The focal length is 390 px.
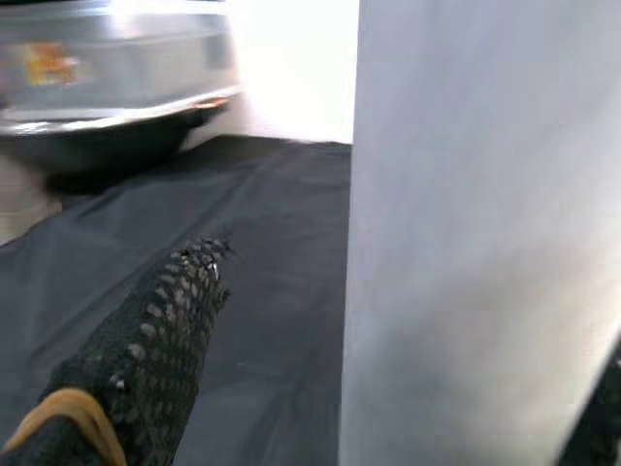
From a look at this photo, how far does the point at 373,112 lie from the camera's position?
47mm

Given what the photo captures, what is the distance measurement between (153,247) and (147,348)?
327 millimetres

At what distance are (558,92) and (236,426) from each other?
0.742ft

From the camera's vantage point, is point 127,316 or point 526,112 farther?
point 127,316

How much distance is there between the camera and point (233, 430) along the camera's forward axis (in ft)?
0.704

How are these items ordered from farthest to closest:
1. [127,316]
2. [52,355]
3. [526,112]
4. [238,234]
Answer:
[238,234] → [52,355] → [127,316] → [526,112]

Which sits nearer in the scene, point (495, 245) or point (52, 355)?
point (495, 245)

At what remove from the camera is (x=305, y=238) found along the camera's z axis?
0.377m

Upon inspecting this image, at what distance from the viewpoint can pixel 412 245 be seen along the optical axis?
0.048m

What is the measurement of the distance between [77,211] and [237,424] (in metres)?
0.328

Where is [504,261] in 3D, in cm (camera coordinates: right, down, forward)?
(2.2, 0.3, 4.4)

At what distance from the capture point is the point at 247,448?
20.7cm

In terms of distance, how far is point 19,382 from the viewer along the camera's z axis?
242 millimetres

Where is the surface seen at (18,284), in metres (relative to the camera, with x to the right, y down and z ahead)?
(-0.238, 0.043, 0.319)

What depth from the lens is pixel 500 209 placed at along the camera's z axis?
42mm

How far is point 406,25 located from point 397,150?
0.013 m

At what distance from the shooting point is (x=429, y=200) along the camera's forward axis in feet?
0.148

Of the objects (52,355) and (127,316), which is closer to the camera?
(127,316)

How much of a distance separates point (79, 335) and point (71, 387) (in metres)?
0.260

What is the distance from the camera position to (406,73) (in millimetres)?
42

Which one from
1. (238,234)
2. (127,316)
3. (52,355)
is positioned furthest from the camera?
(238,234)

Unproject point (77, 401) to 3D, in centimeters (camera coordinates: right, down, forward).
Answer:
(-3.1, 2.2, 5.2)
